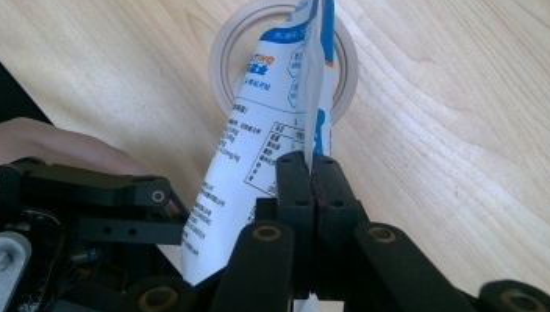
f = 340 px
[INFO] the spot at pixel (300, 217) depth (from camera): 0.08 m
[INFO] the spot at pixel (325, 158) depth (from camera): 0.11 m
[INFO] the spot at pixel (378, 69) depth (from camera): 0.27 m
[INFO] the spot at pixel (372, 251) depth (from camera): 0.07 m
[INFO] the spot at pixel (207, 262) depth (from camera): 0.14 m
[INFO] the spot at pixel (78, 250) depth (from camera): 0.14 m
